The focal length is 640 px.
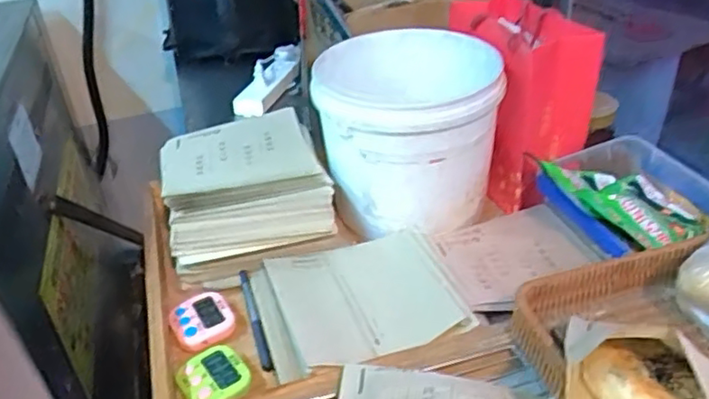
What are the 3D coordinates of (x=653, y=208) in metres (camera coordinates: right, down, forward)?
(0.342, 0.010, 0.732)

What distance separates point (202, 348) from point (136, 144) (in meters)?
1.23

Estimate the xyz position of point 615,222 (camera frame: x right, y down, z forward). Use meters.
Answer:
(0.263, 0.023, 0.645)

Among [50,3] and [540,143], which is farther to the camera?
[50,3]

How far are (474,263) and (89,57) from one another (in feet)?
4.24

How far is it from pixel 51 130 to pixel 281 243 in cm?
120.4

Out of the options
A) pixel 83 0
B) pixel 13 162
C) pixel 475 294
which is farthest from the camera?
pixel 83 0

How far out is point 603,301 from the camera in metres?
0.58

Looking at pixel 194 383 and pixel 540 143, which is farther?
pixel 540 143

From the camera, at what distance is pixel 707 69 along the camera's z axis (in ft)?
7.62

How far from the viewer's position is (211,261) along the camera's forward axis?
0.69 meters

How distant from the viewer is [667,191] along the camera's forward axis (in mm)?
754

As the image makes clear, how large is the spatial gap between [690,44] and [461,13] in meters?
1.33

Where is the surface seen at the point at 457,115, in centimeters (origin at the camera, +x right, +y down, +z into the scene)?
(10.5, -8.5, 64.9)

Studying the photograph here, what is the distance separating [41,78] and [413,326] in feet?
4.04

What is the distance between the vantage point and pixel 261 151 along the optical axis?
2.543ft

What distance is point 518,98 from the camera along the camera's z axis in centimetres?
72.0

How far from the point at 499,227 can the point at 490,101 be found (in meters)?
0.17

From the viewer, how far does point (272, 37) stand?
4.173 feet

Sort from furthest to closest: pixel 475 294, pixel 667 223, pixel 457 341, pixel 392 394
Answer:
1. pixel 667 223
2. pixel 475 294
3. pixel 457 341
4. pixel 392 394

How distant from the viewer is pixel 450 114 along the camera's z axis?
64.3cm

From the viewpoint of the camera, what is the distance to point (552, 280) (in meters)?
0.55

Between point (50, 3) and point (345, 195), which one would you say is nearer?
point (345, 195)
